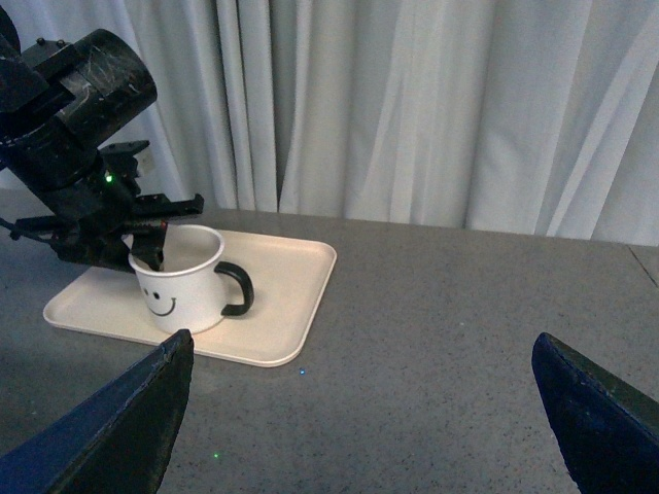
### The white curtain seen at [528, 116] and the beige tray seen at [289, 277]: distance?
~36.2 cm

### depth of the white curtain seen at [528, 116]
~50.6 cm

